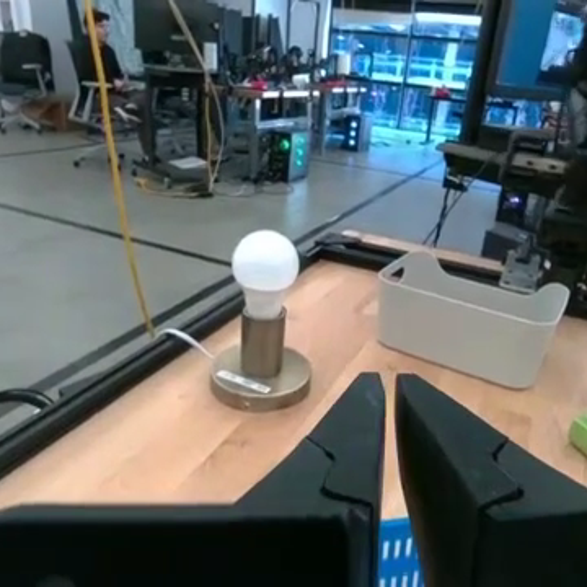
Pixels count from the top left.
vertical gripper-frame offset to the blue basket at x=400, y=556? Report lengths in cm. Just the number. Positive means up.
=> -19.0
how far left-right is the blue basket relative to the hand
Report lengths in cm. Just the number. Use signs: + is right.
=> +2.6
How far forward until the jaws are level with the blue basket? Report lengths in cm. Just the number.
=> 14.0
